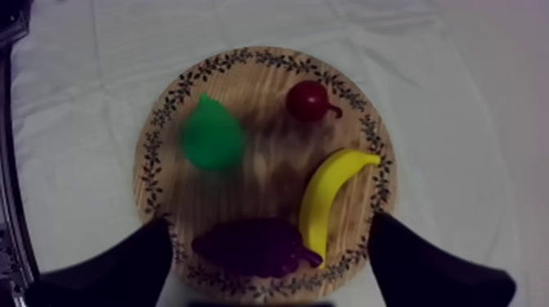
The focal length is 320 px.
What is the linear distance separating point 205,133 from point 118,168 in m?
0.121

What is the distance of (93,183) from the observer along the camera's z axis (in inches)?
12.32

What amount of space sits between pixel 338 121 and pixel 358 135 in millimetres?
29

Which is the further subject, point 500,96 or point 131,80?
point 500,96

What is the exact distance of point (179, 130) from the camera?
33.6 centimetres

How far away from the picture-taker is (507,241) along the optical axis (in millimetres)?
396

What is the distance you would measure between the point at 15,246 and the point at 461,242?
586 mm

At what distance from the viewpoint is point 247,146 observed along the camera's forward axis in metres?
0.352

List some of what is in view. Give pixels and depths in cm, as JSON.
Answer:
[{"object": "board", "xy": [270, 167], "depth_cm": 35.2}, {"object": "small red fruit", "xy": [308, 99], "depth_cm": 33.4}]

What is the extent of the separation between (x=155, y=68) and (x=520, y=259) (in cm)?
61.3

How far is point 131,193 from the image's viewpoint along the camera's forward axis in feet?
1.049

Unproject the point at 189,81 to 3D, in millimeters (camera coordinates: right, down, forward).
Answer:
(-107, -84, 346)

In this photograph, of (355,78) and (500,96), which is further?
(500,96)

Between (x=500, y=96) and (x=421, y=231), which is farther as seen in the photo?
(x=500, y=96)

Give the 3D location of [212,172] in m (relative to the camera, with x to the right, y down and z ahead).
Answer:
(-0.077, 0.020, 0.338)

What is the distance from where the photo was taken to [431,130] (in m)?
0.398

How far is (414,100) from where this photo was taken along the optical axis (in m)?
0.400

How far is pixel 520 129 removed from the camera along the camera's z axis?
0.433 metres
